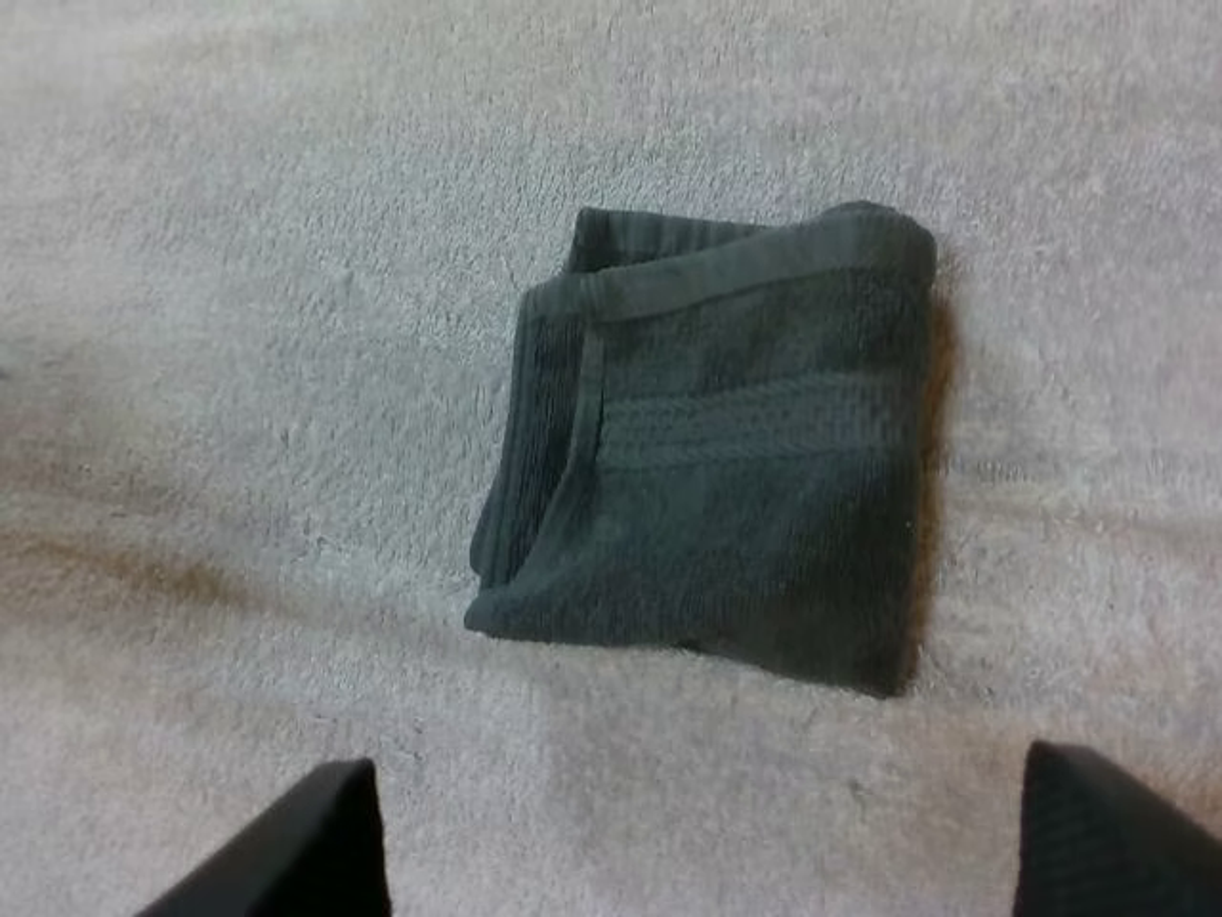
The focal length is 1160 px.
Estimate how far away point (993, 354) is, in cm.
36.5
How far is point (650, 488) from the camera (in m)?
0.397
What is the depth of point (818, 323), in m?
0.383
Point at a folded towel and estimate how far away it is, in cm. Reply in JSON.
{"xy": [726, 449], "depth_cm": 38.8}
